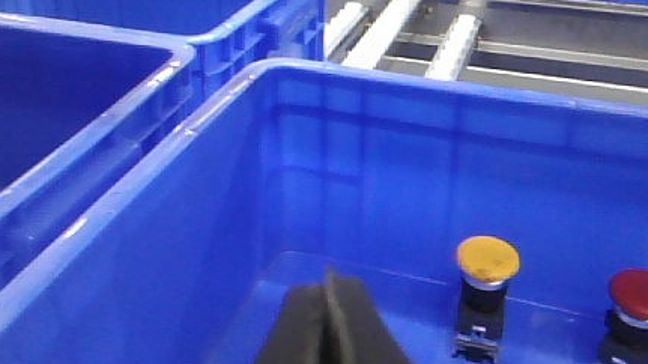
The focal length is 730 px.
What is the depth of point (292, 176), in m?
0.509
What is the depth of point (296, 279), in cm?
51.6
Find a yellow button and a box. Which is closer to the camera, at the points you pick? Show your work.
Yellow button: at (487, 262), depth ≈ 43.4 cm
Box: at (62, 304), depth ≈ 29.7 cm
Compare the depths: 29.7 < 43.4
Closer: box
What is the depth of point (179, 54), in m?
0.480
